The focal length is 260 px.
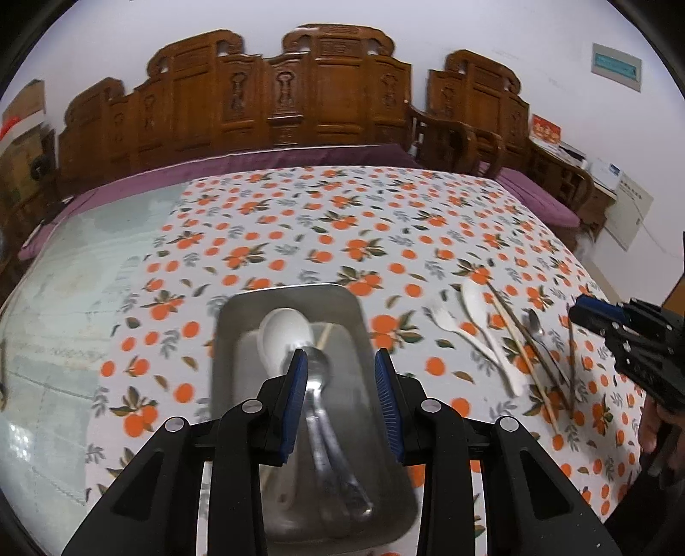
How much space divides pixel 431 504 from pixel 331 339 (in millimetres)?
213

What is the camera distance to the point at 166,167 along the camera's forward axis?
937mm

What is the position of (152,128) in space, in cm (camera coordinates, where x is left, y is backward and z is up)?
(94.4, -86.2, 80.7)

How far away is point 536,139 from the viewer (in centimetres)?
110.2

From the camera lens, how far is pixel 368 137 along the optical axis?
108.4 centimetres

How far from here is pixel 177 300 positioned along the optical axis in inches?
10.83

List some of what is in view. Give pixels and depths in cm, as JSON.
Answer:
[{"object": "loose white plastic spoon", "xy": [484, 317], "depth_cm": 28.5}, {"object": "rectangular steel tray", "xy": [355, 308], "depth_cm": 22.7}, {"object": "sorted metal spoon", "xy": [319, 372], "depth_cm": 21.6}]

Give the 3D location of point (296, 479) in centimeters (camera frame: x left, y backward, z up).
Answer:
(3.4, -16.0, -14.3)

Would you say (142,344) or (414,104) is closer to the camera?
(142,344)

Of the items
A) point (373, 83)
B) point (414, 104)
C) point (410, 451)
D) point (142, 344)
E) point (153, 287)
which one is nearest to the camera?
point (410, 451)

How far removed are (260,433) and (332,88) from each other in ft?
4.274

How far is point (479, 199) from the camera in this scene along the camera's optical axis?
0.526 metres

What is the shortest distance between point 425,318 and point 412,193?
0.322 metres

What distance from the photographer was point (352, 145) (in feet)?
3.524

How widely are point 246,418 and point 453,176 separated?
72.3 centimetres

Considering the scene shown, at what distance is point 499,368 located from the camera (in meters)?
0.238

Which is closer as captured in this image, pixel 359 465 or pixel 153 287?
pixel 359 465

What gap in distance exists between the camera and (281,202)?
1.455 feet
